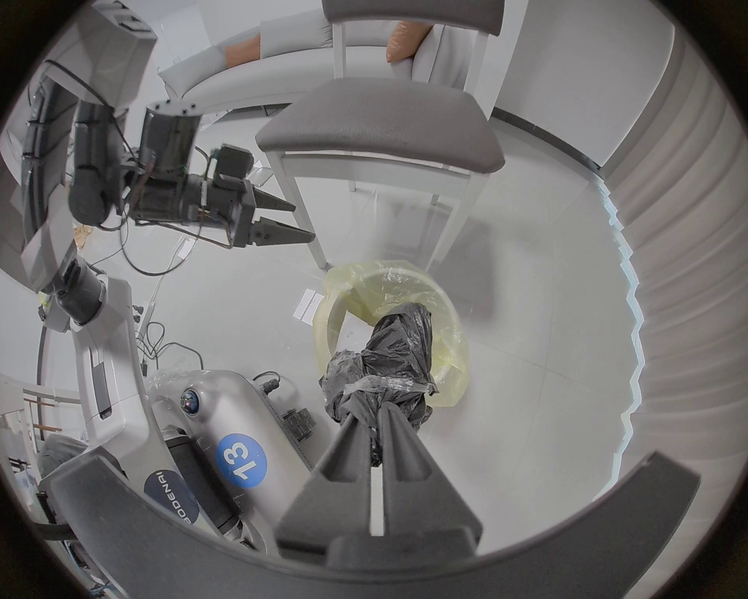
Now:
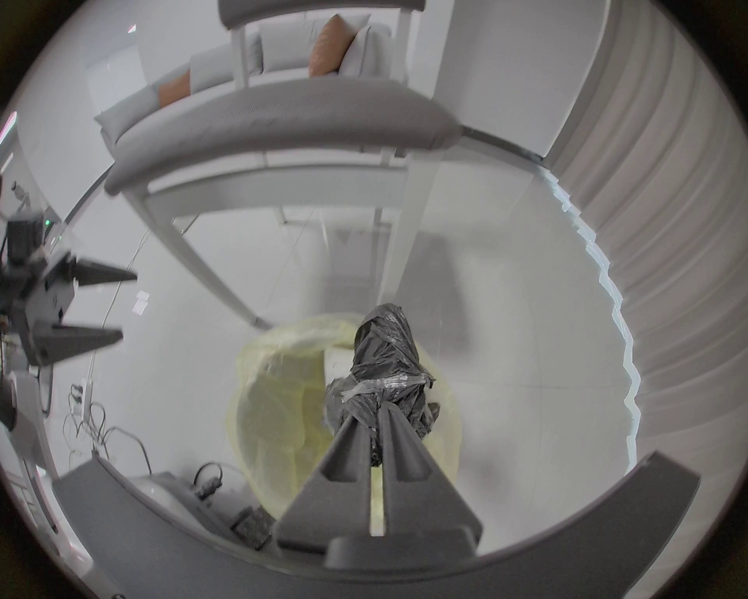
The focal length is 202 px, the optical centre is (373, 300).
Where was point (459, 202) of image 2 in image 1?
[509, 196]
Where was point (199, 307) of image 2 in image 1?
[276, 248]
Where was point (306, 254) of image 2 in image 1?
[371, 219]
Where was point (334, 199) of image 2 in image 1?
[420, 187]
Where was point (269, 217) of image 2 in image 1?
[343, 184]
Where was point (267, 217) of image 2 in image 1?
[338, 183]
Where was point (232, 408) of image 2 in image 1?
[325, 310]
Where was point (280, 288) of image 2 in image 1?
[348, 243]
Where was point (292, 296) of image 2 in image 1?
[357, 250]
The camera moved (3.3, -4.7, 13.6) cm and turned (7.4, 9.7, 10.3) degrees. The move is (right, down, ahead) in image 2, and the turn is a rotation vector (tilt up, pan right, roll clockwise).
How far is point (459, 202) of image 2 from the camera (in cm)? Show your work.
Same point in image 1: (509, 196)
Lens distortion: too large to triangulate
Estimated depth ≈ 78.3 cm
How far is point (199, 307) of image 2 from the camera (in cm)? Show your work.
Same point in image 1: (276, 248)
Lens distortion: too large to triangulate
Estimated depth ≈ 48.0 cm
